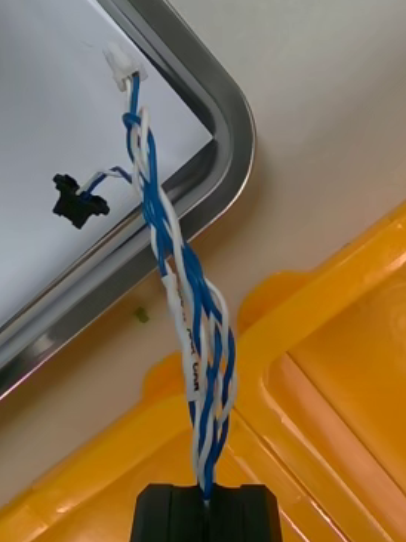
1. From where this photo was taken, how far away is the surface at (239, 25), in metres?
approximately 0.259m
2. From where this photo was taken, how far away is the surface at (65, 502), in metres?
approximately 0.247m
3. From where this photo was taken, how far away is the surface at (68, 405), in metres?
approximately 0.310m
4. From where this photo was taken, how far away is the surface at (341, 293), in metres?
approximately 0.221m
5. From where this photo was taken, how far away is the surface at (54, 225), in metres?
approximately 0.282m
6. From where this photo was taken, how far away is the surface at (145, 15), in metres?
approximately 0.228m
